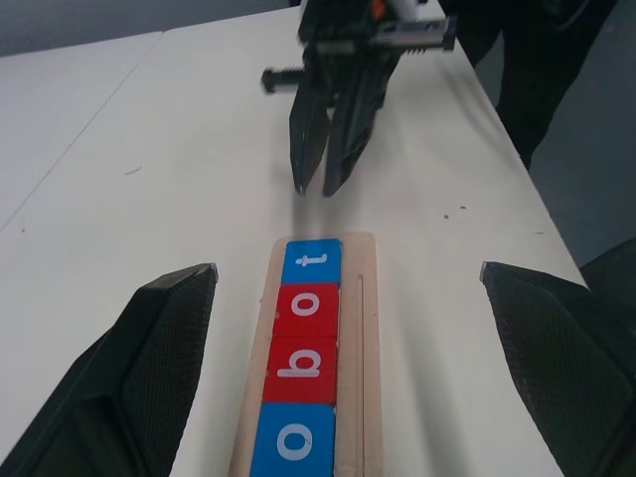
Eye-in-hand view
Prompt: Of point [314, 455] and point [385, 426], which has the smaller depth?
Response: Point [314, 455]

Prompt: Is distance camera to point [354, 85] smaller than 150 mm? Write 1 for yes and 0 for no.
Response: 0

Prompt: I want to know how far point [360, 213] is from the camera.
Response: 253 mm

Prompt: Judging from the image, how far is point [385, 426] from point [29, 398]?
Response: 179 mm

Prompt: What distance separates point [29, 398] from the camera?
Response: 197 mm

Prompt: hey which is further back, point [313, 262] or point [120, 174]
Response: Point [120, 174]

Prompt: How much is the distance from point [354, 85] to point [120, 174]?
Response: 225 mm

